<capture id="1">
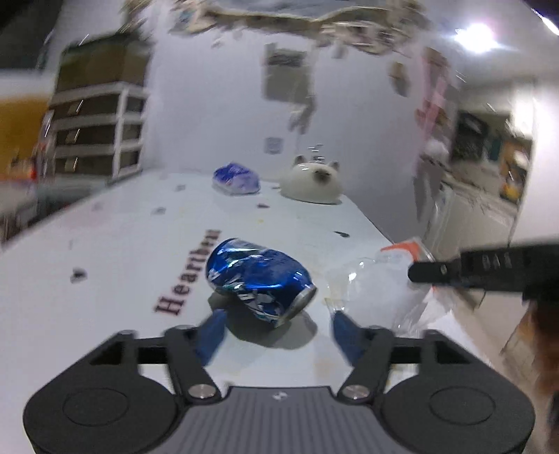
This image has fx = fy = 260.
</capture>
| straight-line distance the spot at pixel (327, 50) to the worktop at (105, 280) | 90.5 cm |
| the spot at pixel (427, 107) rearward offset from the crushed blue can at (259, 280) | 50.2 cm |
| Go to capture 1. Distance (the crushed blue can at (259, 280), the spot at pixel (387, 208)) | 83.9 cm |
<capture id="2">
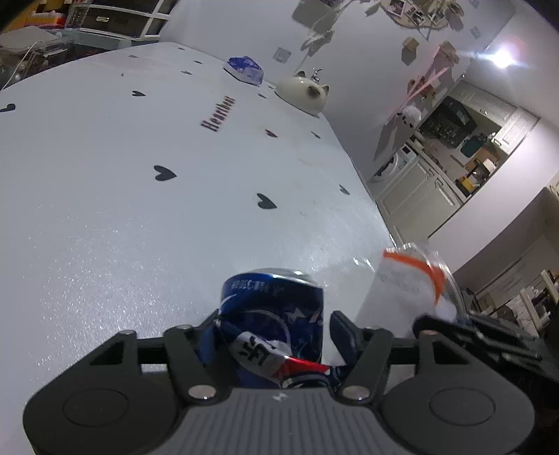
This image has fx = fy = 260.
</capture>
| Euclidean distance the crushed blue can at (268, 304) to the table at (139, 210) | 13.6 cm |
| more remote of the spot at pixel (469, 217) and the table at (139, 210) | the spot at pixel (469, 217) |
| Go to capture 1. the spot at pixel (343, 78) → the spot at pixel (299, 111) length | 19.8 cm |
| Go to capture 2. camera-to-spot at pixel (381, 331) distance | 9.7 cm |
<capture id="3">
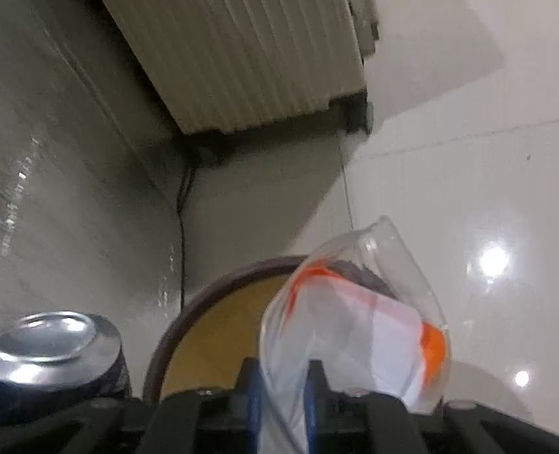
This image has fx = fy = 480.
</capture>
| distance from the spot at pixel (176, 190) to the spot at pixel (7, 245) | 44.7 cm |
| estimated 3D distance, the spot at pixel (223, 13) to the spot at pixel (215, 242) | 37.2 cm |
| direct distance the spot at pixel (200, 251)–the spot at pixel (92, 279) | 29.0 cm |
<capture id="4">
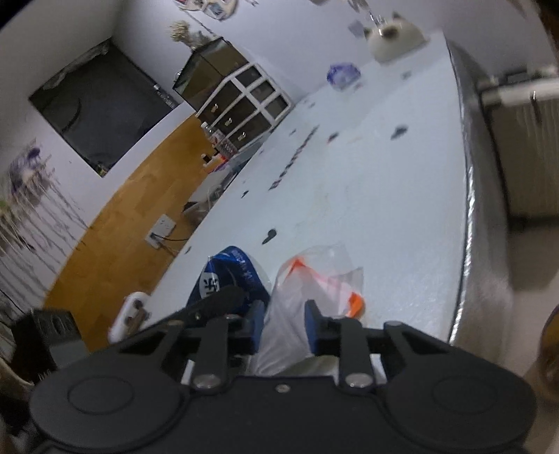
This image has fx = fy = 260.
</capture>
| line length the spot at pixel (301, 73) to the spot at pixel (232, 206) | 73.3 cm |
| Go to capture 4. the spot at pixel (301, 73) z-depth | 93.2 cm |
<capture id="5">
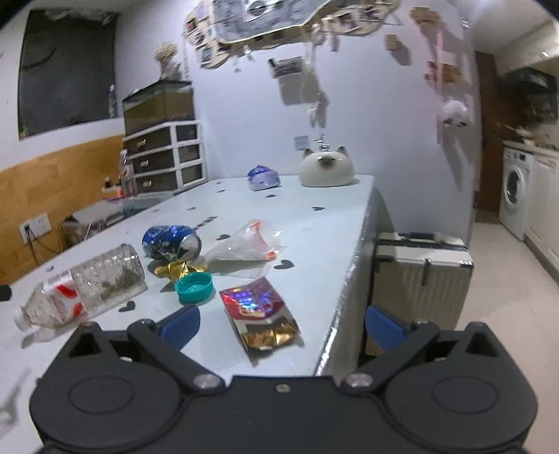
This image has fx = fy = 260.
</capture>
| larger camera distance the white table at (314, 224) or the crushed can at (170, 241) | the white table |
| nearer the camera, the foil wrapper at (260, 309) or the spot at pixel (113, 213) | the foil wrapper at (260, 309) |
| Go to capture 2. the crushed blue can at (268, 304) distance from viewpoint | 12.7 cm |
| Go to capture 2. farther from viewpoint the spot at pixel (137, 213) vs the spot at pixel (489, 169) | the spot at pixel (489, 169) |
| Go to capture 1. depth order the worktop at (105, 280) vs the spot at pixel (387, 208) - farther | the spot at pixel (387, 208) |
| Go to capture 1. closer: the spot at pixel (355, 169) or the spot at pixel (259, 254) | the spot at pixel (259, 254) |
